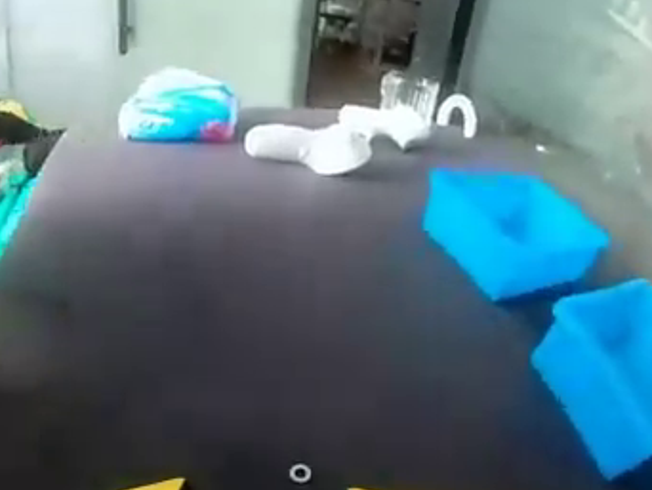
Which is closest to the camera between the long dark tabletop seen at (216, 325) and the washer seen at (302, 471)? The washer.
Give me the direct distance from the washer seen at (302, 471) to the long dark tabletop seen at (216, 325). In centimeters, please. Straight line: 10.3 centimeters.
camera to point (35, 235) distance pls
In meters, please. About 0.271 meters from the camera.
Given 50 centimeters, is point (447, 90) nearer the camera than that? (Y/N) N.
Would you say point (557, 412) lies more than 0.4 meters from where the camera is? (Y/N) N.
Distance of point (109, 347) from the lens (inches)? Close to 7.9 inches.
